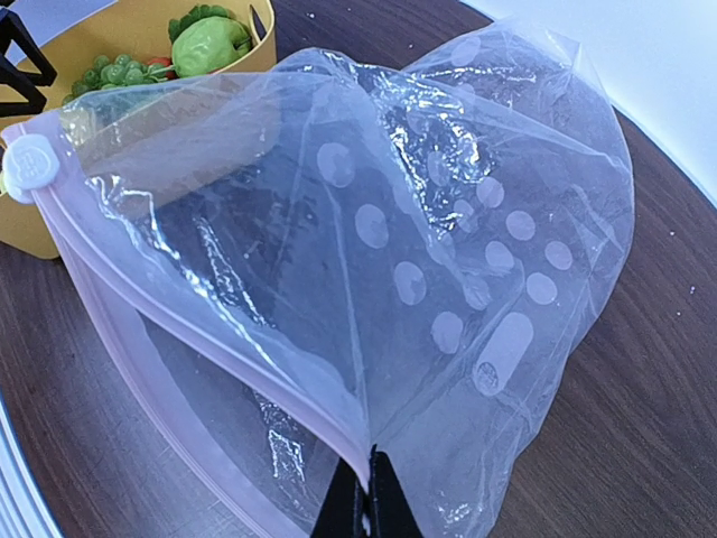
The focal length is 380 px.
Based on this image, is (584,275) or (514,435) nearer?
(514,435)

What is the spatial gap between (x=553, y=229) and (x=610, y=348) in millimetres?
106

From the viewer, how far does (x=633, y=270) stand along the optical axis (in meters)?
0.275

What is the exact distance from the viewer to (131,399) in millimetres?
242

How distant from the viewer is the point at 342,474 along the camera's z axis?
7.9 cm

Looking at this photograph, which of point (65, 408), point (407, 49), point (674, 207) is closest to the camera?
point (65, 408)

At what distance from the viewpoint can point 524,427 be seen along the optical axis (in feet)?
0.753

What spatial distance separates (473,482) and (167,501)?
0.215 metres

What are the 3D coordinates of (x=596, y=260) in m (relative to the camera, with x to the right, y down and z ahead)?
(0.193, -0.005, 0.275)

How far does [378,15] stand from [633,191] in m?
0.356

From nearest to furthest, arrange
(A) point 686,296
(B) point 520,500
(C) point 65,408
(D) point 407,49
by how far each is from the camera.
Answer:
(B) point 520,500 < (C) point 65,408 < (A) point 686,296 < (D) point 407,49

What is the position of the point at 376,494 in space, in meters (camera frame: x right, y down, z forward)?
(0.003, 0.048, 0.071)

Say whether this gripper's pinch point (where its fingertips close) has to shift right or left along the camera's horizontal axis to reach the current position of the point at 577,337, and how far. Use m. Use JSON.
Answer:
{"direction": "right", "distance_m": 0.161}

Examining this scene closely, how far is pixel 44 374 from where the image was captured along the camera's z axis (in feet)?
0.802

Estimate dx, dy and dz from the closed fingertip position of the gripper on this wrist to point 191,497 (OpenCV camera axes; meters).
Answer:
(-0.125, 0.109, 0.124)

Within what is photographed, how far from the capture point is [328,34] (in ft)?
1.267

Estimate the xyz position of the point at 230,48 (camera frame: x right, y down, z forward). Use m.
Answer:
(-0.123, -0.200, 0.296)

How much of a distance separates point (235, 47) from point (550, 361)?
1.250 feet

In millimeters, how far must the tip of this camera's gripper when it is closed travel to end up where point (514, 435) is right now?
177

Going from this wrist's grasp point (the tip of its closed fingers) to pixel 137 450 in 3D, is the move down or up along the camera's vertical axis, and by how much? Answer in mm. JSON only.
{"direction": "down", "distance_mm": 83}

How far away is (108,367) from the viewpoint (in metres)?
0.250

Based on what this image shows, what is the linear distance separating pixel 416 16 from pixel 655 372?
1.527ft

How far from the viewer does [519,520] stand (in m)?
0.209

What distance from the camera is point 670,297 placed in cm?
26.5

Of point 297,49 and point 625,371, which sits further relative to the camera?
point 297,49

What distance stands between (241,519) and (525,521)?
0.197 m

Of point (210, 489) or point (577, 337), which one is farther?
point (577, 337)
